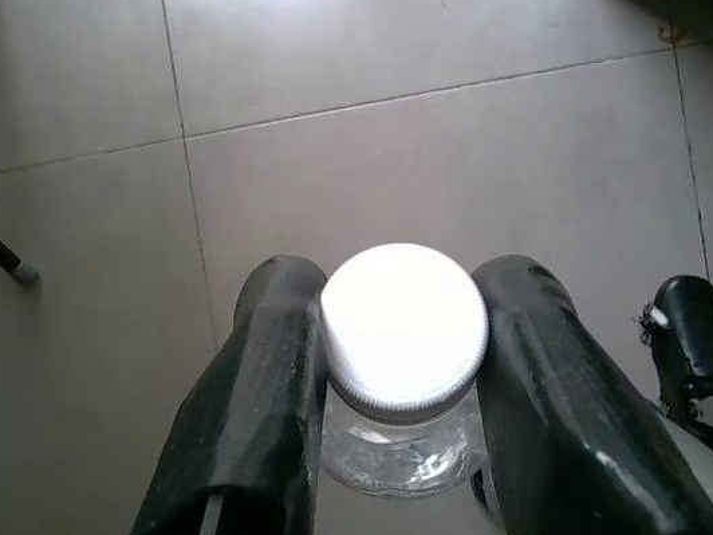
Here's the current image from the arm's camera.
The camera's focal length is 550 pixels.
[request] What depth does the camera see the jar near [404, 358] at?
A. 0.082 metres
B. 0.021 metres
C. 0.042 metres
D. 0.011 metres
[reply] A
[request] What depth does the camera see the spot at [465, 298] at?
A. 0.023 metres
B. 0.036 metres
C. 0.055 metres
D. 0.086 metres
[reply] D
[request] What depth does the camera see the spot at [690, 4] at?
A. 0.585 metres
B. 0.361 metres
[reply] A
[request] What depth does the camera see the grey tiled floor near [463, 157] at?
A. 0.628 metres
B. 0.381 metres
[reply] A
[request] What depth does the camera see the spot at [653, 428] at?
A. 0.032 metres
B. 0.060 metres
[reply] B
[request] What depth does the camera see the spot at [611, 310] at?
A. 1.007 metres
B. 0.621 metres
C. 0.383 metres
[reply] B
